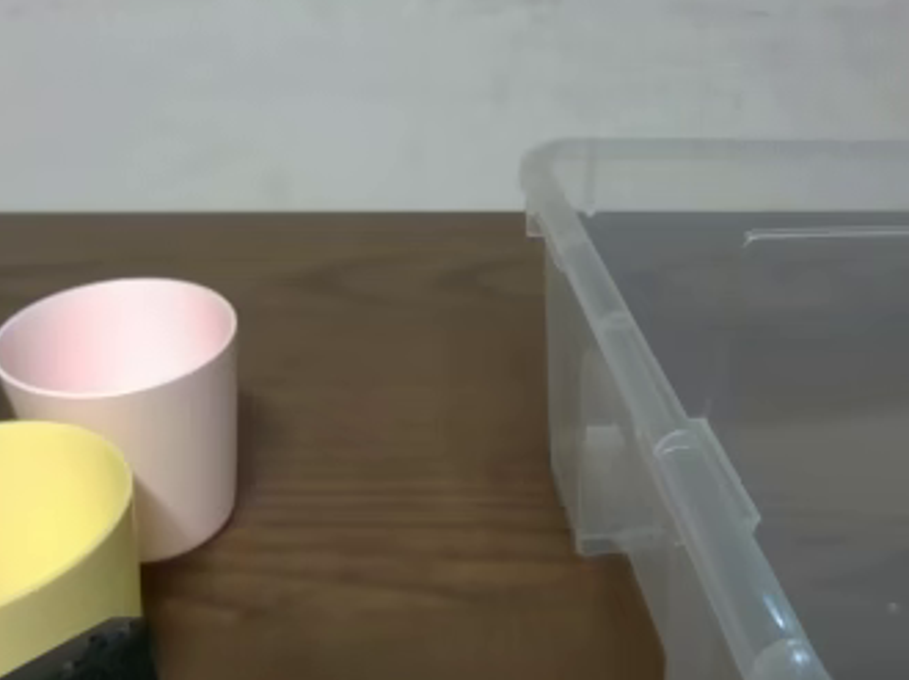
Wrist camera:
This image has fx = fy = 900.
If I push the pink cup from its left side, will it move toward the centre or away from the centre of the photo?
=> toward the centre
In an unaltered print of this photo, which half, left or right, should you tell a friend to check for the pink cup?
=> left
